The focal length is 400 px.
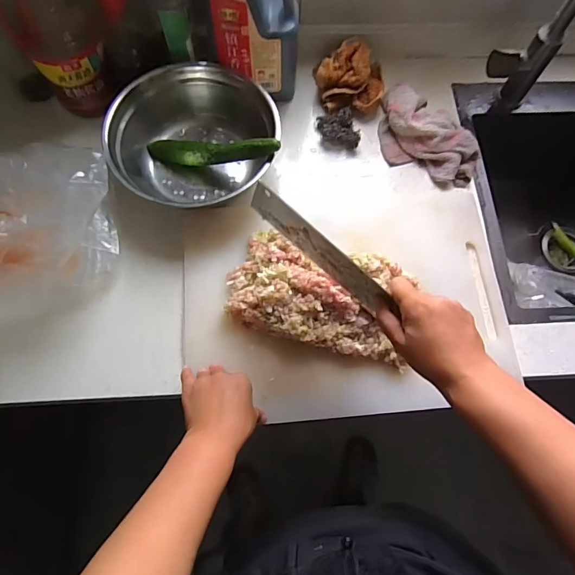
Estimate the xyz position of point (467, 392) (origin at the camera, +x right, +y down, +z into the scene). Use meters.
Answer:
(0.163, 0.095, 0.365)

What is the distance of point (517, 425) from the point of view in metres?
0.339

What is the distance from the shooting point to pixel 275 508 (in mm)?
1193

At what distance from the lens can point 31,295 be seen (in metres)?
0.568

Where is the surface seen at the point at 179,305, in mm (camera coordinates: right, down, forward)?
(-161, 26, 597)

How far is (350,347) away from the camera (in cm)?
55.8

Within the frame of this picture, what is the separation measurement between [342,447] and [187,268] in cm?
93.2

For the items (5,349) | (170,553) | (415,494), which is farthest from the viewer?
(415,494)

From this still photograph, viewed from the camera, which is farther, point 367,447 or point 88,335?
point 367,447

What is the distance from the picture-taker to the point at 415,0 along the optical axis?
81.1 cm

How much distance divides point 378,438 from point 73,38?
1271 millimetres

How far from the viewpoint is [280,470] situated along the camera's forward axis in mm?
1234

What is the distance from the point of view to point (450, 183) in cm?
69.9

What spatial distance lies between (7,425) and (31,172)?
0.490 metres

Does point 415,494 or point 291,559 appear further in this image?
point 415,494

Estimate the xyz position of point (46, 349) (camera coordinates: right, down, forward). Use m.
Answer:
(-0.347, 0.089, 0.580)

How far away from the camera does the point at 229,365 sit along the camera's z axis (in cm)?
56.1

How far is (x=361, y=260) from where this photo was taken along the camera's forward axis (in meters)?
0.565

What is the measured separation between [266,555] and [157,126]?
23.74 inches

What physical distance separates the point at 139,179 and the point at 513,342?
2.061ft

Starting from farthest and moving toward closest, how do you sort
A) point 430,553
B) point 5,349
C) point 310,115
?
point 310,115 → point 5,349 → point 430,553

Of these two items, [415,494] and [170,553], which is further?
[415,494]

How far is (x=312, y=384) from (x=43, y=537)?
714 millimetres
